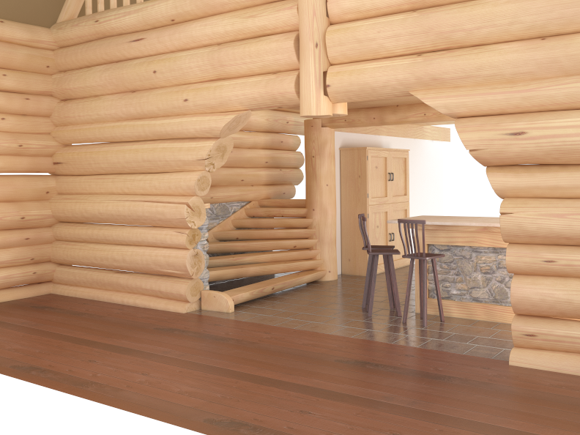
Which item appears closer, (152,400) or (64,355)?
(152,400)

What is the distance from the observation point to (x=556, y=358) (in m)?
6.23

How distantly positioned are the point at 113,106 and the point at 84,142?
1.08 meters

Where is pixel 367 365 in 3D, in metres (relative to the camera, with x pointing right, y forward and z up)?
(0.77, 6.49, -1.46)

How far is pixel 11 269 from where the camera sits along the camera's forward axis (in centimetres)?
1027

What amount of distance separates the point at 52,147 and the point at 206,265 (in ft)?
11.5

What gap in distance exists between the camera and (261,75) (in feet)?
27.0

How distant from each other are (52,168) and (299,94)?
5091 millimetres

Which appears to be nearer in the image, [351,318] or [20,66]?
[351,318]

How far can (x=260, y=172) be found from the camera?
12293 mm

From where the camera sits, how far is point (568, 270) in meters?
6.15

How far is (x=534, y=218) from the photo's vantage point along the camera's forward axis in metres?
6.26

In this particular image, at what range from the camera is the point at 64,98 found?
10.7 meters

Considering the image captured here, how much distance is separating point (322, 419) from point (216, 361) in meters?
1.92

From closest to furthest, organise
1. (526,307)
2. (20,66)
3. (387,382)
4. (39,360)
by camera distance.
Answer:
(387,382)
(526,307)
(39,360)
(20,66)

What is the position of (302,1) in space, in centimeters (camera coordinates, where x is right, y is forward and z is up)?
(15, 757, 254)

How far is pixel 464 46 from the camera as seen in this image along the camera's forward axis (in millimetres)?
6727

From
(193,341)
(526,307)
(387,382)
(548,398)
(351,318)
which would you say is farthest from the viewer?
(351,318)

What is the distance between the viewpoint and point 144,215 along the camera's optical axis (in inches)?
370

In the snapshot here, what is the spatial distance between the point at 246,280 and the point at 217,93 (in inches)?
173

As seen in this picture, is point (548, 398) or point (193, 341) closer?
point (548, 398)

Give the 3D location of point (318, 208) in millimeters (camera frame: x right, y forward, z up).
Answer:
(506, 11676, 167)

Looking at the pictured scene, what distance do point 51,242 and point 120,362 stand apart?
15.9 ft
